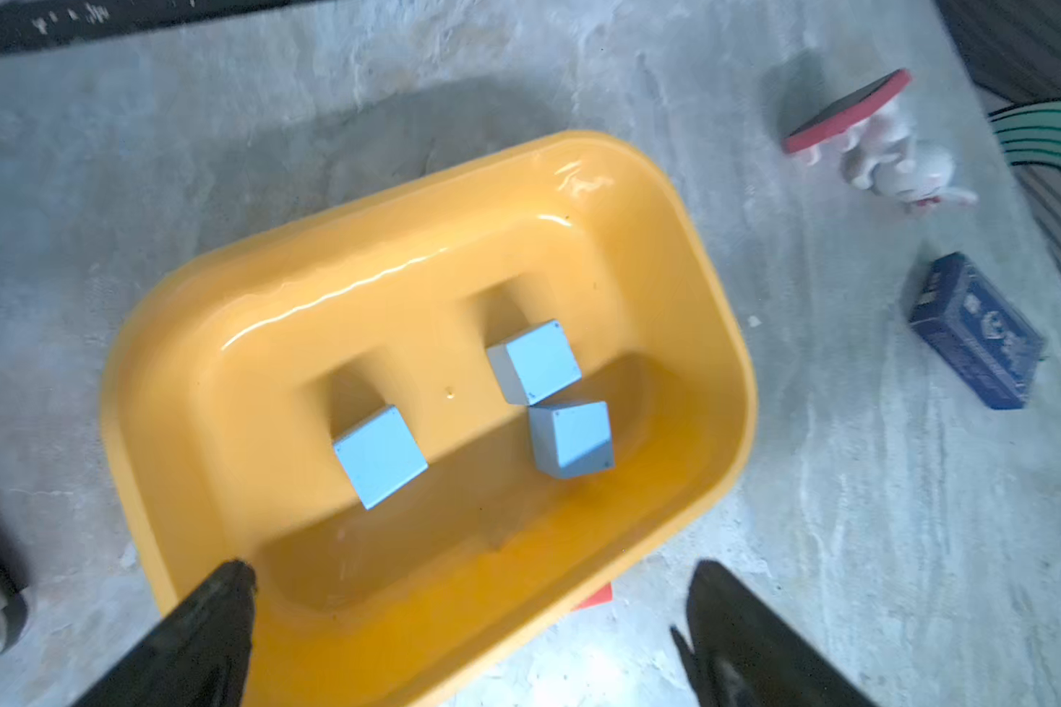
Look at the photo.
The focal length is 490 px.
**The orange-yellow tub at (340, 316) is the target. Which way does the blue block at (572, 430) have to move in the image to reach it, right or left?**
left

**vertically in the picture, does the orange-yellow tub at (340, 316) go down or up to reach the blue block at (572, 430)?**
down

